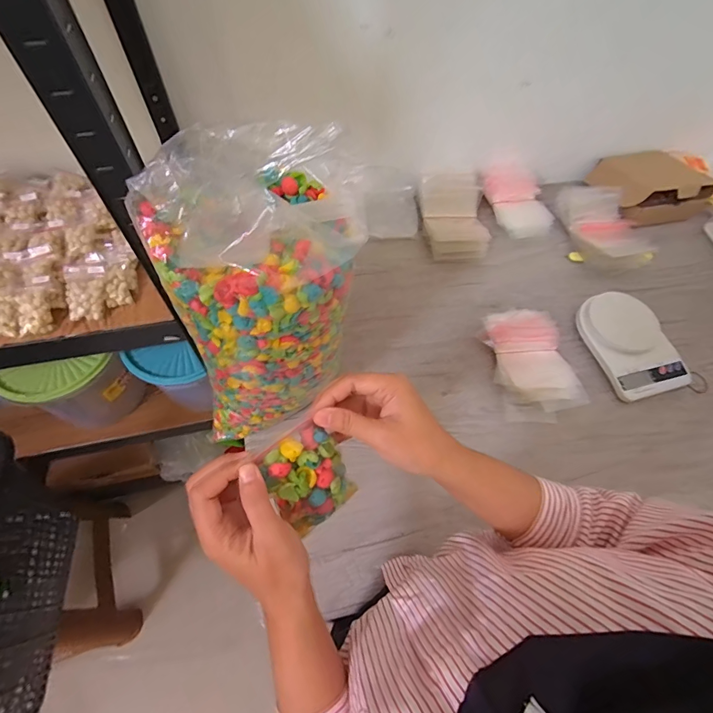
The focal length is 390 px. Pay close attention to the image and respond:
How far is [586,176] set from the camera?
889mm

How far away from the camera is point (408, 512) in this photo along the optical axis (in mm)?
505

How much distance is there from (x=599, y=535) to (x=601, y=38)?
41.23 inches

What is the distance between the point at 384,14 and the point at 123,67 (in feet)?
1.220

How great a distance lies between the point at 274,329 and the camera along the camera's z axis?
321mm

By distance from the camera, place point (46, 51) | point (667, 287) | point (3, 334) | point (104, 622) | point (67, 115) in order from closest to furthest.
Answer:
point (46, 51) → point (67, 115) → point (3, 334) → point (667, 287) → point (104, 622)

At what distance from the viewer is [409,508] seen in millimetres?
506

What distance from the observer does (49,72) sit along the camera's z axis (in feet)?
0.883

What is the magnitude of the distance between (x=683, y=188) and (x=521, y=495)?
0.794 metres

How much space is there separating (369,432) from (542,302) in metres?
0.534

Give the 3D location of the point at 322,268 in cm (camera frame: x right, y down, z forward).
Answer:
(-2.7, -6.9, 31.0)

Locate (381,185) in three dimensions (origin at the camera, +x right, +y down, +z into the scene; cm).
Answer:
(4.8, -32.6, 74.9)

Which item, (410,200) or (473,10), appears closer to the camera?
(473,10)

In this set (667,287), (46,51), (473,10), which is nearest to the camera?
(46,51)

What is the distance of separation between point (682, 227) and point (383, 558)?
0.864 m

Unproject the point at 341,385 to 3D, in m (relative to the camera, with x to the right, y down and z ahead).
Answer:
(-0.011, 0.021, 0.288)

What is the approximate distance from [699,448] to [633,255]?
0.347 m

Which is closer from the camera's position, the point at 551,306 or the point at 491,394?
the point at 491,394

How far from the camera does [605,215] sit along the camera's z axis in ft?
2.509

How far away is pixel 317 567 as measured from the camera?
18.47 inches

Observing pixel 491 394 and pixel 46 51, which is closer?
pixel 46 51

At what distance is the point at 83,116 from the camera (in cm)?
29.5

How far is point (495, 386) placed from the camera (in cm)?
59.8
